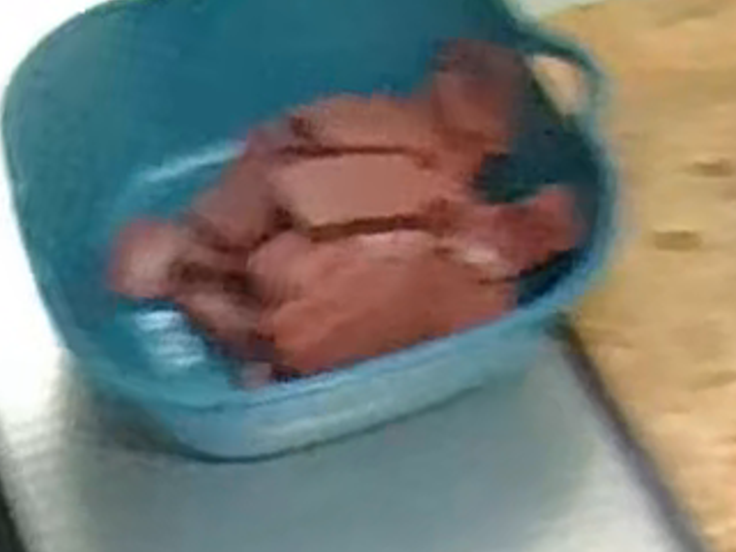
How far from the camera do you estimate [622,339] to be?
2.362 feet

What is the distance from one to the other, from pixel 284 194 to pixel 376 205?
0.042 metres

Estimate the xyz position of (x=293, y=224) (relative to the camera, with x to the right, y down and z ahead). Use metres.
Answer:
(-0.032, -0.022, 0.699)

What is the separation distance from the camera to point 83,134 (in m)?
0.728

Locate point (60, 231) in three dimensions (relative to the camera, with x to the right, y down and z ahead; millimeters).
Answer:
(-137, -20, 725)

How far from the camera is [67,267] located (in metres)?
0.730

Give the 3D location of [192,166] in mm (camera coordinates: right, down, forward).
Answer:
(-84, -52, 768)

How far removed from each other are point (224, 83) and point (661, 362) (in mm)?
242

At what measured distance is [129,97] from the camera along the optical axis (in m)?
0.740

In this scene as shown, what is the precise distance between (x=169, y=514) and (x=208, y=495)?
2.4 centimetres

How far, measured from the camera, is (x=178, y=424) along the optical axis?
71.6 cm

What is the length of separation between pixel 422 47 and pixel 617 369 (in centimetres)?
19.8

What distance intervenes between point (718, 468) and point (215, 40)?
0.301m

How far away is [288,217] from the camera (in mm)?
700

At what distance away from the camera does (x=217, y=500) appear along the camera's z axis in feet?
2.739

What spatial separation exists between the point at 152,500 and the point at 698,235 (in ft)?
1.010

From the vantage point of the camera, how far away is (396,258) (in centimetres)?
70.1

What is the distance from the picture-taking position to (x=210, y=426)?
0.725m
